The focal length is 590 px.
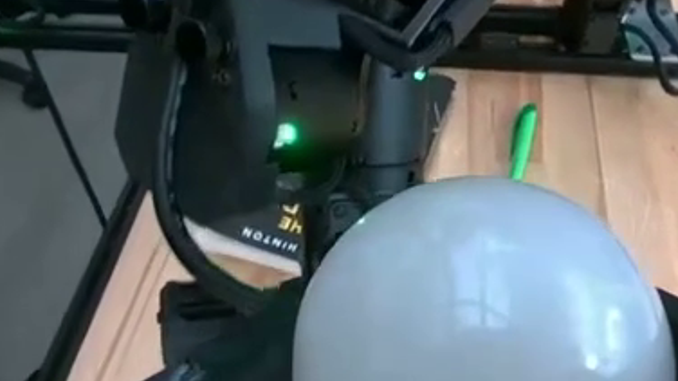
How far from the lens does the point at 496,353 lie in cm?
7.1

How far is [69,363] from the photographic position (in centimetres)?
40.3

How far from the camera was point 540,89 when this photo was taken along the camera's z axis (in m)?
0.51

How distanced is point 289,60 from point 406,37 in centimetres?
4.3

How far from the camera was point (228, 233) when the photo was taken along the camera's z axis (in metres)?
0.42

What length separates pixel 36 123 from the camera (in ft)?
5.58

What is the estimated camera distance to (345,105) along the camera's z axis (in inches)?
8.47

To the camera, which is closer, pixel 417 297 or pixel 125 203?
pixel 417 297

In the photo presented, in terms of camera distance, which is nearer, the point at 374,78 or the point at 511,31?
the point at 374,78

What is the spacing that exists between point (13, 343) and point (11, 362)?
40mm

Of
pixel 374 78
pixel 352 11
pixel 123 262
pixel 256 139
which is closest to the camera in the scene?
pixel 256 139

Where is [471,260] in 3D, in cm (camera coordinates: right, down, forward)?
(1.8, 0.9, 7.6)

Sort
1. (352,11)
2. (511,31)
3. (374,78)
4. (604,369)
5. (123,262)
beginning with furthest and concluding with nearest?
(511,31), (123,262), (374,78), (352,11), (604,369)

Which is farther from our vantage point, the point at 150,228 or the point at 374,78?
the point at 150,228

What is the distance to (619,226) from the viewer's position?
41.4 cm

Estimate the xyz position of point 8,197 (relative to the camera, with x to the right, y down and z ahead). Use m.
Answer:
(-0.801, 0.020, 1.552)

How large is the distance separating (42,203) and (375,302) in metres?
1.62

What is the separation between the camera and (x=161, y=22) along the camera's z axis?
0.620 ft

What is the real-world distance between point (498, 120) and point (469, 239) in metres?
0.43

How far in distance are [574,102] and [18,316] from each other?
4.198 feet

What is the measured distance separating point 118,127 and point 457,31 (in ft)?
0.40

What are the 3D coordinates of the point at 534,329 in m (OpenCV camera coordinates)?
(0.025, 0.018, 0.071)

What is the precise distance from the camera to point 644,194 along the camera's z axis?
0.43 metres
